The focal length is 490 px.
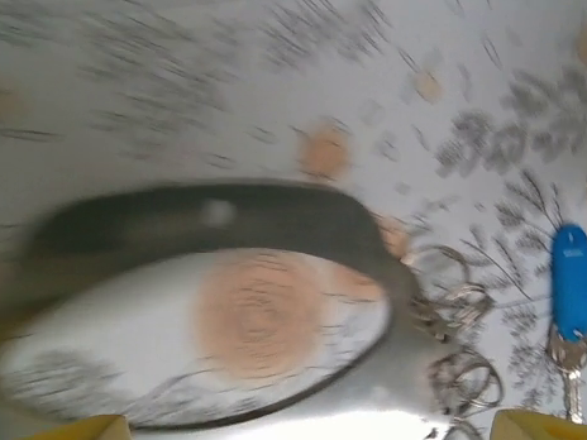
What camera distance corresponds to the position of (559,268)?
201mm

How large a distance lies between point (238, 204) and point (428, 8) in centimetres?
9.9

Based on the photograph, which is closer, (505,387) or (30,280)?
(30,280)

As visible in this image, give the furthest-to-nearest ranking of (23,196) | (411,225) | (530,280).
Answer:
(530,280)
(411,225)
(23,196)

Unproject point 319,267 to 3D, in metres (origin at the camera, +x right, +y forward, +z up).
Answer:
(0.008, 0.158, -0.015)

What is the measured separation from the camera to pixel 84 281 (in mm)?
129

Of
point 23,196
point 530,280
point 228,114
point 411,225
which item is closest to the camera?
point 23,196

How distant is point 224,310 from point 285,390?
0.108ft

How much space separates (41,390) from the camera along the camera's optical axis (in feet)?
0.41

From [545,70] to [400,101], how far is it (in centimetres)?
7.5

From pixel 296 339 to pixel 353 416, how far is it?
0.04 m

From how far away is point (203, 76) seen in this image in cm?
14.3

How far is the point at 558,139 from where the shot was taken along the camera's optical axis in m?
0.20

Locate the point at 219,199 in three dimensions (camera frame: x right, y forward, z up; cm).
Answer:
(-2.1, 14.5, 0.6)

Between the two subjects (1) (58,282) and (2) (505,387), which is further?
(2) (505,387)

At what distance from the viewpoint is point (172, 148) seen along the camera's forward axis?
13.9 cm

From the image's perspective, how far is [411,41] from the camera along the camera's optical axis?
0.17 metres

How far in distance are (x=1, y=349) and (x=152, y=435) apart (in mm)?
46

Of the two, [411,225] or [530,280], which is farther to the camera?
[530,280]

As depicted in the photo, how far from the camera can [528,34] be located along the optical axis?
0.20 meters

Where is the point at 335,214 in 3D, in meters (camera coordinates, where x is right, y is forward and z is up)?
(0.014, 0.161, 0.002)

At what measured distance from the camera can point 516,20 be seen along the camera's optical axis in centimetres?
19.5
